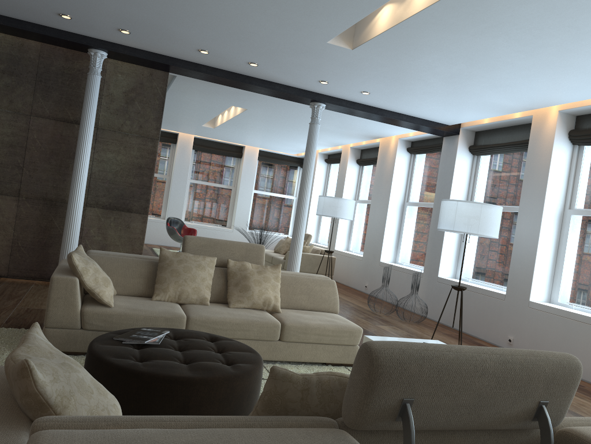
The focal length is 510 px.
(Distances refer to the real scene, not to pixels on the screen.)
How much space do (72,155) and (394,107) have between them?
14.3 feet

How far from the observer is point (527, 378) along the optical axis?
155 cm

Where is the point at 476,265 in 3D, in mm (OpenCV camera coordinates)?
(2705, 643, 7652)

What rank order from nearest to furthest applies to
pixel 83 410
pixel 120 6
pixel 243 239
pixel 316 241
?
pixel 83 410 < pixel 120 6 < pixel 316 241 < pixel 243 239

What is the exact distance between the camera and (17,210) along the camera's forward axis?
626 centimetres

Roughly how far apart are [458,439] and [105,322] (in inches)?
114

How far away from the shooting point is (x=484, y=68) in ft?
16.7

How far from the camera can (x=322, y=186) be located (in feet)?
43.7

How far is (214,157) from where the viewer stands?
14.2 meters

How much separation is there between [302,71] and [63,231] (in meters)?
3.59

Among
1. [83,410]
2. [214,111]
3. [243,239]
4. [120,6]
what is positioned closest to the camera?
[83,410]

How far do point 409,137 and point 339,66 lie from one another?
12.8 feet

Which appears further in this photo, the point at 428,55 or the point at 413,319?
the point at 413,319

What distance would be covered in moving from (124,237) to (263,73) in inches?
109

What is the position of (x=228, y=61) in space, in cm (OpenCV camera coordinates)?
(-81, -194, 620)

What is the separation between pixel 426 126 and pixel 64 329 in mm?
5843

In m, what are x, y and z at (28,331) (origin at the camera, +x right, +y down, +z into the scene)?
(-0.90, 0.37, 1.73)

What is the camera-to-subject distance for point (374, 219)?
10005 millimetres

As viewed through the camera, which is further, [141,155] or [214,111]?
[214,111]

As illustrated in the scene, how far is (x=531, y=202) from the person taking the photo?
640 cm

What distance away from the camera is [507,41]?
4.35m

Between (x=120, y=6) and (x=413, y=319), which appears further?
(x=413, y=319)

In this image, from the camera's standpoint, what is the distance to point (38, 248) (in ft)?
20.9
